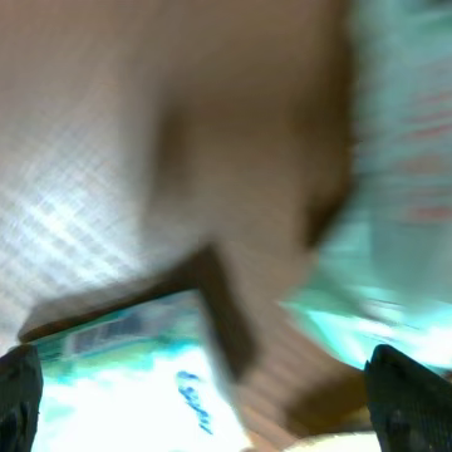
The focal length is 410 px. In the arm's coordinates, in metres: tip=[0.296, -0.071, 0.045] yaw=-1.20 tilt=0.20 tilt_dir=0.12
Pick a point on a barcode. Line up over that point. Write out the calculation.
Barcode: at (116, 332)
Where the gripper would land: (192, 300)
Gap right in the image: about -0.026 m
Gap up in the image: about -0.012 m
Image right, in the arm's axes = (cos(yaw), sin(yaw)) = (cos(-1.20), sin(-1.20)) = (0.362, -0.932)
Image up, in the arm's axes = (-sin(yaw), cos(yaw)) = (0.932, 0.362)
Move = gap right * image right + gap up * image up = -0.026 * (0.362, -0.932) + (-0.012) * (0.932, 0.362) = (-0.021, 0.020) m
New position = tip + move = (0.296, -0.071) + (-0.021, 0.020) = (0.275, -0.051) m
Length of the move = sqrt((-0.021)^2 + 0.020^2) = 0.029 m
Lined up to begin with (within 0.02 m)? 0.029 >= 0.02, so no
